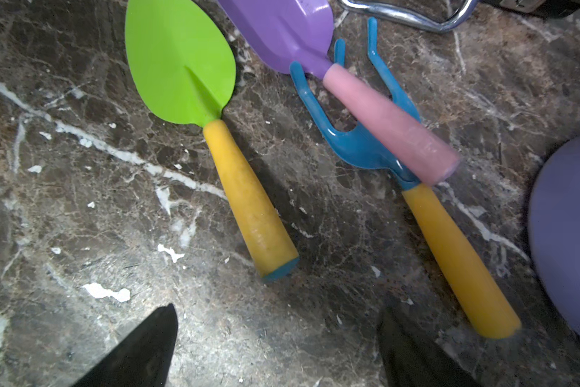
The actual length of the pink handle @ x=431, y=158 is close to 0.10m.
